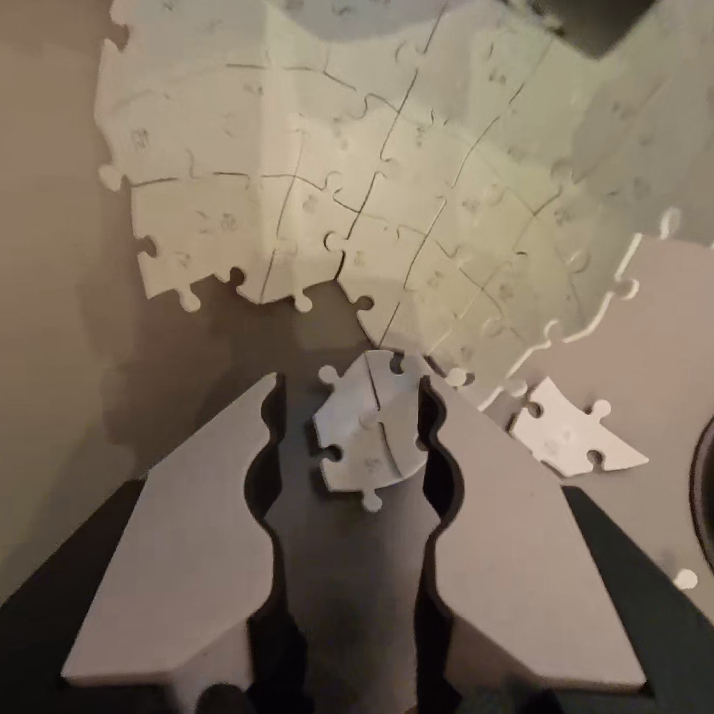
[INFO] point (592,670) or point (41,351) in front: Point (592,670)
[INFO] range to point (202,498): 8.6 cm
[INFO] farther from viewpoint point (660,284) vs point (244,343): Point (660,284)
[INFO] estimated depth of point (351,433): 15.3 cm
